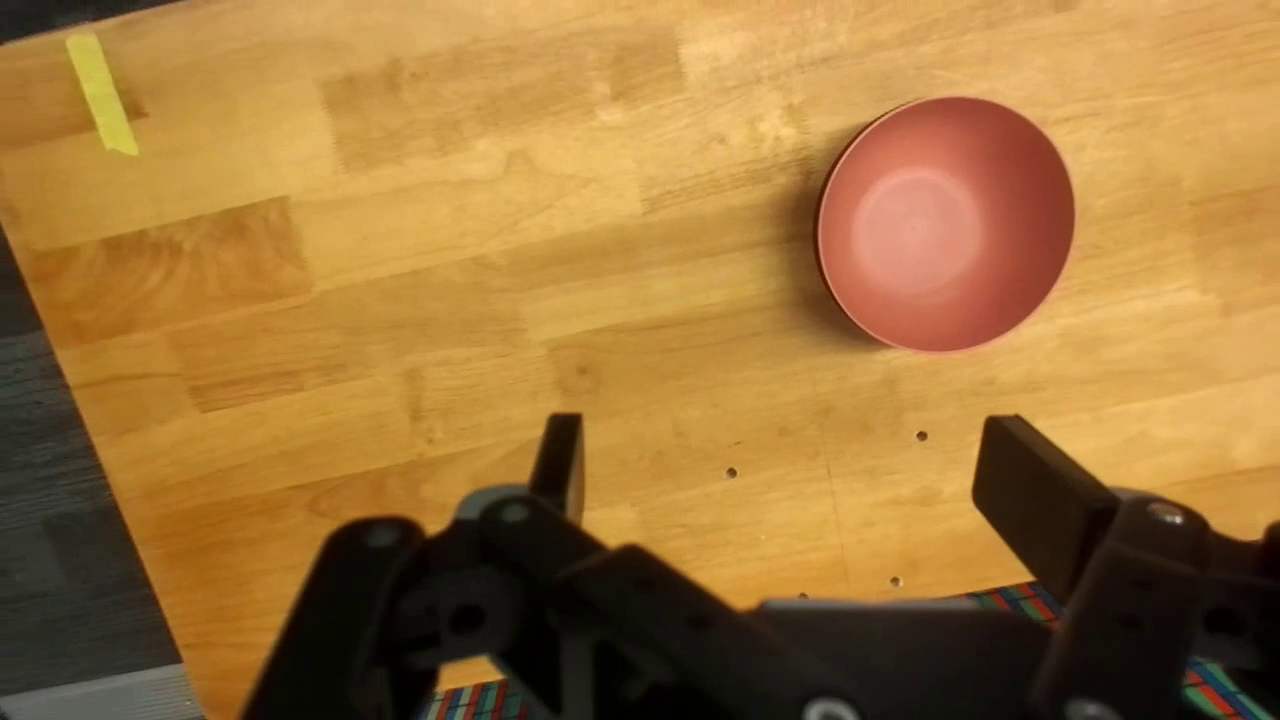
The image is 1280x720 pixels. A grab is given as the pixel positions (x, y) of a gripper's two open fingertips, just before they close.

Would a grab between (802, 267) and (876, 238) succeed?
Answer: Yes

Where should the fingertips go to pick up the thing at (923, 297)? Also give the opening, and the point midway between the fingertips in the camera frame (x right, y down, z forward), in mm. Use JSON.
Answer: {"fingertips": [[792, 212], [892, 200]], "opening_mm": 73, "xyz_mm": [146, -114, 536]}

